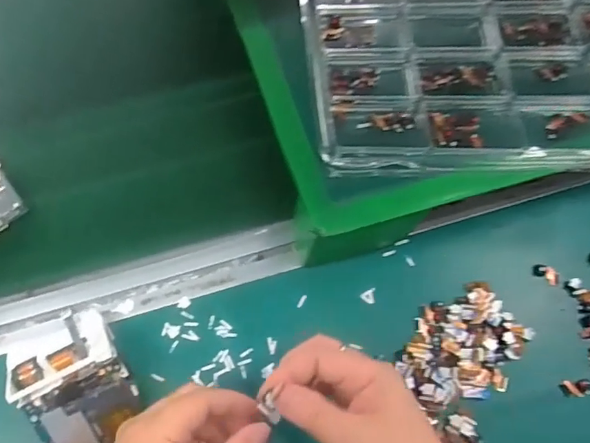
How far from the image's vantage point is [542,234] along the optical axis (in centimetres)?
45.1

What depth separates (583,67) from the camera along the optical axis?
0.419 meters

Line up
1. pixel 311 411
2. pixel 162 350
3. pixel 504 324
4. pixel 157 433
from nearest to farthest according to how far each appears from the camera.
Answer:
1. pixel 157 433
2. pixel 311 411
3. pixel 162 350
4. pixel 504 324

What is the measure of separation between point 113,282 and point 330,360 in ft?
0.708

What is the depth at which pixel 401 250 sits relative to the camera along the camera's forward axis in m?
0.438

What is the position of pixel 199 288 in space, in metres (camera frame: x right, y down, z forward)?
(-0.080, 0.057, 0.399)

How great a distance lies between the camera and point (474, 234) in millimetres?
442

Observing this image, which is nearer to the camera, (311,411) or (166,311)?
(311,411)

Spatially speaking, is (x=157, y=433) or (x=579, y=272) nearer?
(x=157, y=433)

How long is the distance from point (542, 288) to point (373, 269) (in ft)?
0.480

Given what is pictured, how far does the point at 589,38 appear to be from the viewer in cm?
42.5

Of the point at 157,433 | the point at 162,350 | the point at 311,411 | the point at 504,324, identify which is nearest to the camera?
the point at 157,433

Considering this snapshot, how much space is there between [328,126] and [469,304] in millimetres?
190

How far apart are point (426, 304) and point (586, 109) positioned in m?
0.184

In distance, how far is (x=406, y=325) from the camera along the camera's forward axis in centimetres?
41.3

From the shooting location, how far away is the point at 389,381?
26.8 centimetres

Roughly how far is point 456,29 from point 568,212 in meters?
0.178

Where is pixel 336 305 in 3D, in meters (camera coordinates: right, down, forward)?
(0.034, 0.072, 0.414)

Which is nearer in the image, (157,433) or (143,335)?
(157,433)

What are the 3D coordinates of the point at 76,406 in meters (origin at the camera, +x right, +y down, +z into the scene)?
(-0.151, 0.129, 0.316)

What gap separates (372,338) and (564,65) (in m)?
0.255

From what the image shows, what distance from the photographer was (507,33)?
0.427 meters

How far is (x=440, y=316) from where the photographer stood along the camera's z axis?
1.369ft
